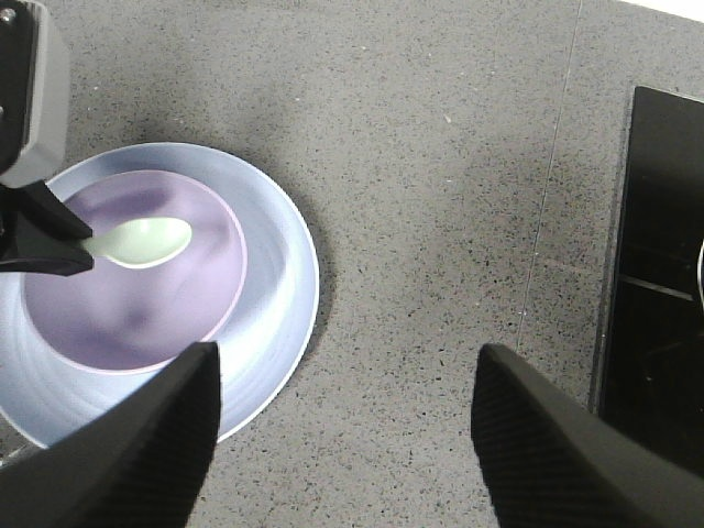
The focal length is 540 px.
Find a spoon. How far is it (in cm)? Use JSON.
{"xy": [143, 242], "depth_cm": 34.1}
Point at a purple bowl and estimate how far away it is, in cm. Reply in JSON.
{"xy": [111, 318], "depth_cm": 37.0}
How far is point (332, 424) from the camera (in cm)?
36.2
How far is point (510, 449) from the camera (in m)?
0.10
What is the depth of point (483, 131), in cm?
47.0
